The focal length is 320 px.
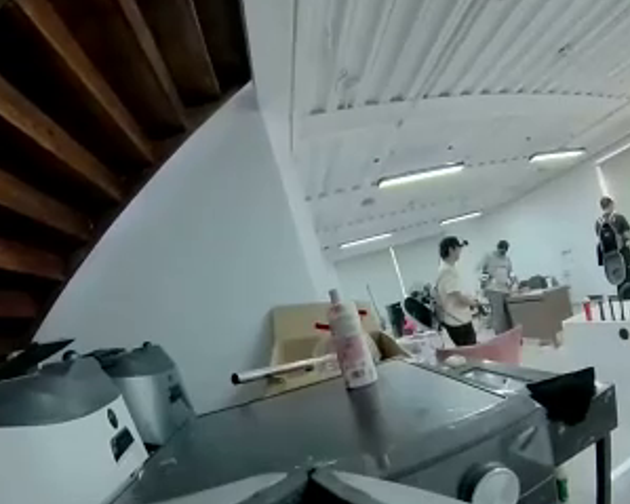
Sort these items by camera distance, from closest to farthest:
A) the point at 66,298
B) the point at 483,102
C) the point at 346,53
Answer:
1. the point at 66,298
2. the point at 346,53
3. the point at 483,102

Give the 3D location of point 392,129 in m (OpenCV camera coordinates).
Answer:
(0.779, -1.249, 3.182)

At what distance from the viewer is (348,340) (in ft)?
2.09

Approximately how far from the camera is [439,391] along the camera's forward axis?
18.69 inches

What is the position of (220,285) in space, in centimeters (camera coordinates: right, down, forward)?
(-52.7, 17.8, 172.4)

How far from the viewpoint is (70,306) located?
1.53 metres

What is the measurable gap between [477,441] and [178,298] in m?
1.67

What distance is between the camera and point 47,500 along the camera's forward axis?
34.1 cm

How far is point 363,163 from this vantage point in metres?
3.83

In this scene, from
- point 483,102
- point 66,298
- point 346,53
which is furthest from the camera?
point 483,102

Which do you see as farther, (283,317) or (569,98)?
(569,98)

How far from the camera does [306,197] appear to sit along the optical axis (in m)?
4.42

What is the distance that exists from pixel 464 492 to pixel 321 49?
2347mm

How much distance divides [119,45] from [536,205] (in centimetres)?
589.2

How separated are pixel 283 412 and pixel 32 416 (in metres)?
0.51

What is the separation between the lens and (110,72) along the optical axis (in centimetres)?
120.8

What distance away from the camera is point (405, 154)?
12.571 feet

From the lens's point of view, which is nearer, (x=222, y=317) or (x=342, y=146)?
(x=222, y=317)

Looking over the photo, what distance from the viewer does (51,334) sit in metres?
1.47

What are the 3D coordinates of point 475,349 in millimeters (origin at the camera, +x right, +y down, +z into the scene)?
(1002, 573, 1796)

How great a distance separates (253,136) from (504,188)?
189.44 inches

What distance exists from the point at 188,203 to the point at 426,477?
180.4 centimetres

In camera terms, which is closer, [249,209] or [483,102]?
[249,209]
